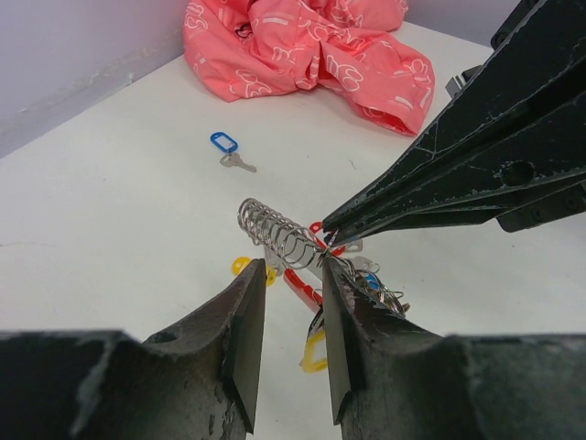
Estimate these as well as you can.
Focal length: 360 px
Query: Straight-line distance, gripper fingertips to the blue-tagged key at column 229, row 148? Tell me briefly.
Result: The fingertips are 35.4 cm from the blue-tagged key at column 229, row 148.
